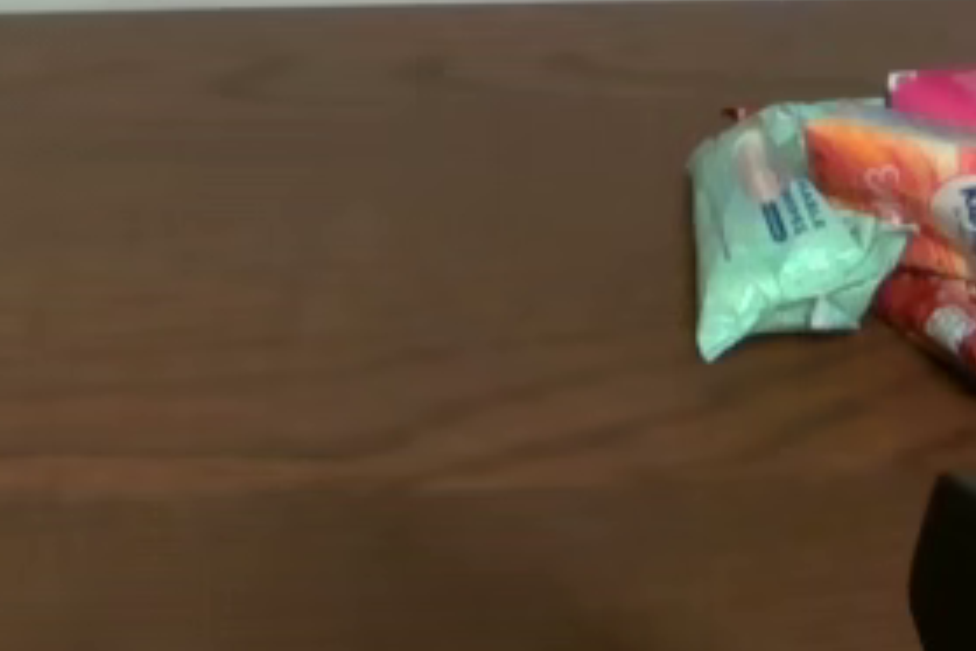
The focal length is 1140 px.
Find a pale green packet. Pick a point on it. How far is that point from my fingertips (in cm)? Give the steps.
Where the fingertips would meet: pixel (319, 595), depth ≈ 9.5 cm
Pale green packet: pixel (795, 253), depth ≈ 37.0 cm
Forward = object depth - fingertip depth = 37.0 - 9.5 = 27.5 cm
Right of the fingertips ≈ 15.5 cm
Down from the fingertips ≈ -1.0 cm
Straight-line distance = √(forward² + right² + down²) = √(27.5² + 15.5² + (-1.0)²) = 31.6 cm
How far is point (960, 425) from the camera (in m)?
0.35
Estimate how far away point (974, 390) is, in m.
0.36
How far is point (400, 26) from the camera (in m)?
0.60
